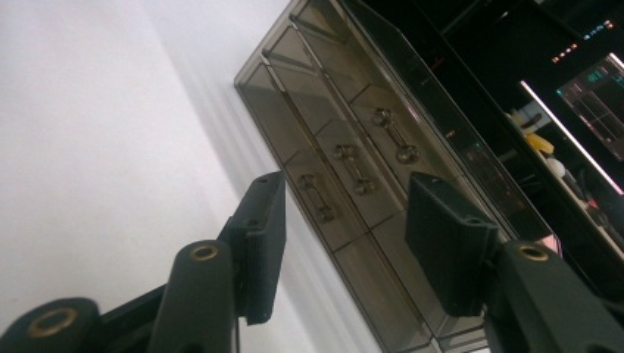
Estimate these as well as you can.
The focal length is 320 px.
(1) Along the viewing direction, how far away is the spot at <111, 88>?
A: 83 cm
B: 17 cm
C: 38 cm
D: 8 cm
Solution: B: 17 cm
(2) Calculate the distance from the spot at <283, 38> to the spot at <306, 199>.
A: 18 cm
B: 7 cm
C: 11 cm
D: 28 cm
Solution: C: 11 cm
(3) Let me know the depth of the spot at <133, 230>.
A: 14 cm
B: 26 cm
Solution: A: 14 cm
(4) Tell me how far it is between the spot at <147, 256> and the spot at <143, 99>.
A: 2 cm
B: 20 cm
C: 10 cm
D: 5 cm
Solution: C: 10 cm
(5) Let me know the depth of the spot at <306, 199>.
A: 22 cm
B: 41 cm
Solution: A: 22 cm
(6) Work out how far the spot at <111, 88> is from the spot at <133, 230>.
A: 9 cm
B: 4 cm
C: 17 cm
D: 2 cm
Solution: A: 9 cm
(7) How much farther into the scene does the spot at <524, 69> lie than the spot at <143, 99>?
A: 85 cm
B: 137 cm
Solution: B: 137 cm
